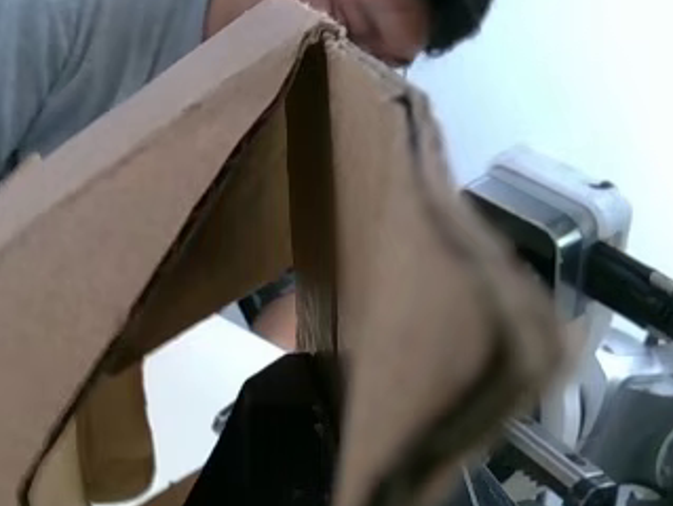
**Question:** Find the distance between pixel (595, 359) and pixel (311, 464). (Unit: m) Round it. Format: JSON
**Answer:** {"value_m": 0.24}

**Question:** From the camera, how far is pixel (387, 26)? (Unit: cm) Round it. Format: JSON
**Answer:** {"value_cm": 89}

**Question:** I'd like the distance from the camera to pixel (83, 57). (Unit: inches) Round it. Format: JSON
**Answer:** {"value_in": 33}

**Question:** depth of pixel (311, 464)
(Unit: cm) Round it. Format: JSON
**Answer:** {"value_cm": 7}

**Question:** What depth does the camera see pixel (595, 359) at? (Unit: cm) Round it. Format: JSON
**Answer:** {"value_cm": 29}

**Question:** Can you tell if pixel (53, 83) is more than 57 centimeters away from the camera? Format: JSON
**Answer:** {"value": true}

